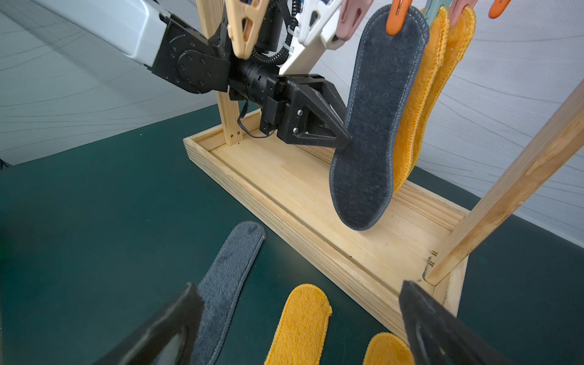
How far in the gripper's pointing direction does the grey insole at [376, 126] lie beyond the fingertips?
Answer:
Something like 14.6 cm.
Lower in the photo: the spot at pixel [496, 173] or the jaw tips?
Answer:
The jaw tips are lower in the photo.
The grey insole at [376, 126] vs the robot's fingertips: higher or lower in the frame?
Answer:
In the frame, the grey insole at [376, 126] appears higher than the robot's fingertips.
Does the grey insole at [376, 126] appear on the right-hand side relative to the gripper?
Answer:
yep
